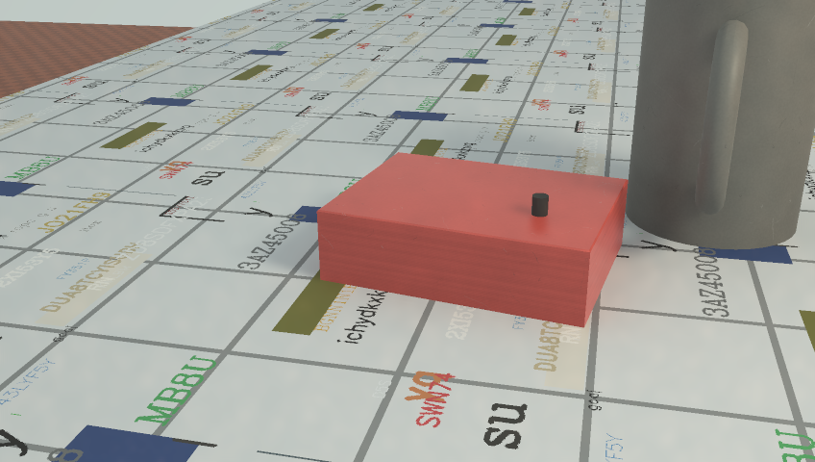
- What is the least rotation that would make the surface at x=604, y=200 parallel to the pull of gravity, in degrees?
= 90
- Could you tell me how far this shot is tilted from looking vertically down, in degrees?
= 67
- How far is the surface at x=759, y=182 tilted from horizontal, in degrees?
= 90
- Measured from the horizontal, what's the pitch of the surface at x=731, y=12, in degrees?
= 90
